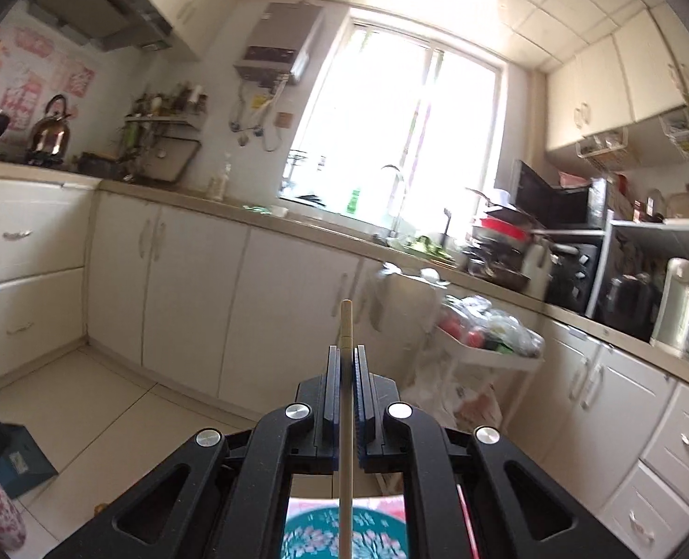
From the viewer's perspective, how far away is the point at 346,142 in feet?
4.74

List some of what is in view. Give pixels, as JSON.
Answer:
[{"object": "teal cut-out basket", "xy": [381, 552]}, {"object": "wooden chopstick", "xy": [346, 324]}]

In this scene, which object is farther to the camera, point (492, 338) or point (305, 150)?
point (305, 150)

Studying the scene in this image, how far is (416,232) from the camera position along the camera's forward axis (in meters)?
1.46

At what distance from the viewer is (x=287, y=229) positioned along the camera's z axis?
2.873 feet

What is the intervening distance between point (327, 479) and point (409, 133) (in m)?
1.71

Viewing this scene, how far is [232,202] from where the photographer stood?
4.358 feet

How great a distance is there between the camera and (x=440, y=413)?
2.282 feet

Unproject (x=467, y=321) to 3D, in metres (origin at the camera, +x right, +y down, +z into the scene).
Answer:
(0.307, 0.105, 0.667)

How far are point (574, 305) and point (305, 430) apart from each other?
127.2 cm

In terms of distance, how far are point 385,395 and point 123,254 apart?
1172mm

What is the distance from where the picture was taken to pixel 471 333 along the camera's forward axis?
672 mm

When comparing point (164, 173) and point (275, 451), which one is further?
point (164, 173)

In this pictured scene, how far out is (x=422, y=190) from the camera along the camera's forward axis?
149.7 cm

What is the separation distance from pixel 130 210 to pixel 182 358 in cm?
60.6

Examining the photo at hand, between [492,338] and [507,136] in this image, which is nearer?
[492,338]

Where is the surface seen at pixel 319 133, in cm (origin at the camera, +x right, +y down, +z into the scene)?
(-13.8, -80.4, 142.8)

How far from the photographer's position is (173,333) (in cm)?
92.0
